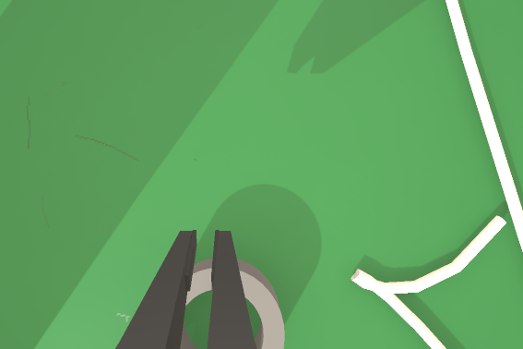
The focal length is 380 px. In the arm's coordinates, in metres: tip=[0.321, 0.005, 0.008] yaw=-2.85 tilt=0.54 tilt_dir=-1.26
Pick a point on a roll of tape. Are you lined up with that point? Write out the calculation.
Roll of tape: pixel (254, 293)
Going straight down, the gripper lands at: (215, 221)
Gap right in the image ~ 0.016 m
Gap up in the image ~ -0.024 m
Image right, in the arm's axes = (cos(yaw), sin(yaw)) = (cos(-2.85), sin(-2.85)) = (-0.958, -0.287)
Image up, in the arm's axes = (-sin(yaw), cos(yaw)) = (0.287, -0.958)
Move = gap right * image right + gap up * image up = 0.016 * (-0.958, -0.287) + (-0.024) * (0.287, -0.958) = (-0.022, 0.018) m
Goal = tip + move = (0.321, 0.005) + (-0.022, 0.018) = (0.299, 0.023) m
Distance to move = sqrt((-0.022)**2 + 0.018**2) = 0.028 m
Lined up (within 0.02 m)? 0.028 >= 0.02, so no
